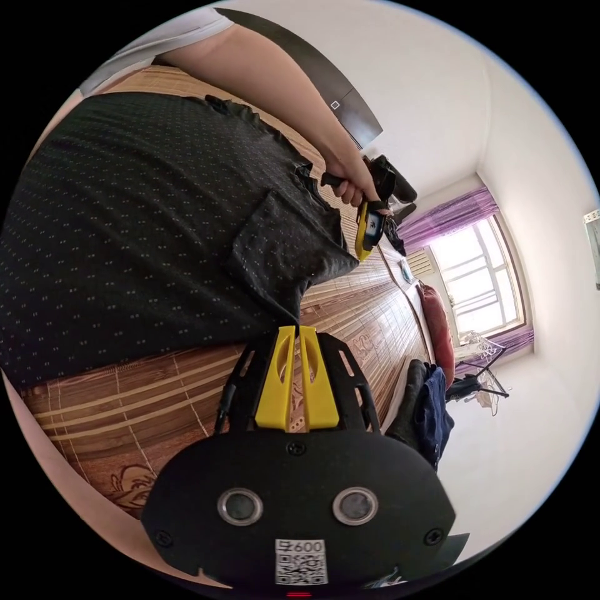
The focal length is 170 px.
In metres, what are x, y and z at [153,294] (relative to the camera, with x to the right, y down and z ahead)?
(-0.142, -0.012, 0.134)

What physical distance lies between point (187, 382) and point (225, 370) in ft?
0.133

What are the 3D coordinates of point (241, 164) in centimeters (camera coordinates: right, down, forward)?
(-12.1, -29.3, 27.9)

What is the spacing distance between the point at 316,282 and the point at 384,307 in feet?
0.913

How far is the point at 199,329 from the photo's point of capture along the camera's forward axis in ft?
0.527

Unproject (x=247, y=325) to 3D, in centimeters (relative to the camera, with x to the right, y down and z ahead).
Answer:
(-6.0, 2.2, 19.7)

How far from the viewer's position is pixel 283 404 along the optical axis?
6.5 centimetres

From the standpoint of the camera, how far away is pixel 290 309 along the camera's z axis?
23.6 cm

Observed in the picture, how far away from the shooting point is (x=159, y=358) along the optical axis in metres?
0.129

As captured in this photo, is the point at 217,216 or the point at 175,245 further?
the point at 217,216

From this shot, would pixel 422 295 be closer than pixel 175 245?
No

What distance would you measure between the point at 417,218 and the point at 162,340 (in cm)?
459.3

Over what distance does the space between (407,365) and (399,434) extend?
0.243m

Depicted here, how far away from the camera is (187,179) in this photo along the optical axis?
0.189 meters

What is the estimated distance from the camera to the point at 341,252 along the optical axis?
40.6 cm

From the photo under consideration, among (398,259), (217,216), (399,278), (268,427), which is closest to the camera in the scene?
(268,427)

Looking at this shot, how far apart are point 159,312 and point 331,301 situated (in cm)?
28.2

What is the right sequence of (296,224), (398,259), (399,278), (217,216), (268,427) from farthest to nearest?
(398,259), (399,278), (296,224), (217,216), (268,427)

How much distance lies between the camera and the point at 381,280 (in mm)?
591

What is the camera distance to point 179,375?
133mm

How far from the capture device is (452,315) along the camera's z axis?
328.3 cm

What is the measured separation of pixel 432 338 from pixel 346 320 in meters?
1.075

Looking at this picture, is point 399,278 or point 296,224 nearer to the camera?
point 296,224
